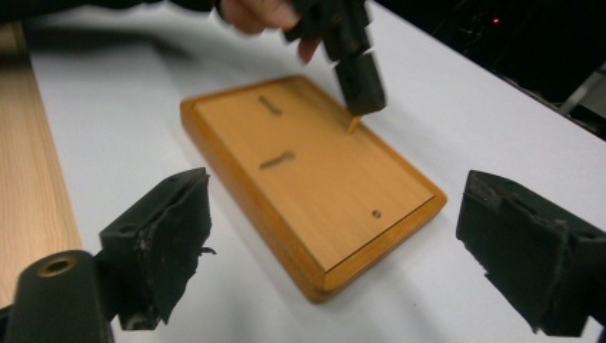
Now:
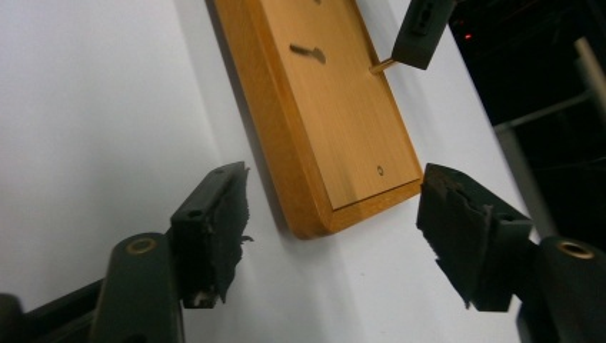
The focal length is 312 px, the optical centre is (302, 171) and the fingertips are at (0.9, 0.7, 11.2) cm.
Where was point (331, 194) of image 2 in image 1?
[321, 260]
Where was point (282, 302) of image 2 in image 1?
out of view
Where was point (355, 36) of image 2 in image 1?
[320, 118]
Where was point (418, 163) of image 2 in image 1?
[429, 182]
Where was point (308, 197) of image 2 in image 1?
[301, 271]
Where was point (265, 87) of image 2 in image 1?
[253, 207]
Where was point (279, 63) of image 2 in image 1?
[252, 185]
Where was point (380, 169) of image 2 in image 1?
[377, 212]
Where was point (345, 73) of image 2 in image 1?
[318, 153]
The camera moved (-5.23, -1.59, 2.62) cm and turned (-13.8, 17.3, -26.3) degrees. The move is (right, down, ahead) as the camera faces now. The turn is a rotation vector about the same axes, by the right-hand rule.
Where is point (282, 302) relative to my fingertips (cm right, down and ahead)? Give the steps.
Same point in image 1: out of view, so can't triangulate
Estimated depth ~ 13.4 cm
Right of the camera = (x - centre x) * depth / focal length = (282 - 302) * 13.4 / 312 = -0.9 cm
Down from the camera = (y - centre y) * depth / focal length = (302 - 171) * 13.4 / 312 = 5.6 cm
Offset = (right, down, depth) - fingertips = (-0.9, 5.6, 13.4) - (0.9, 0.7, 11.2) = (-1.8, 4.9, 2.2) cm
Would closing now pinch that exact spot? no
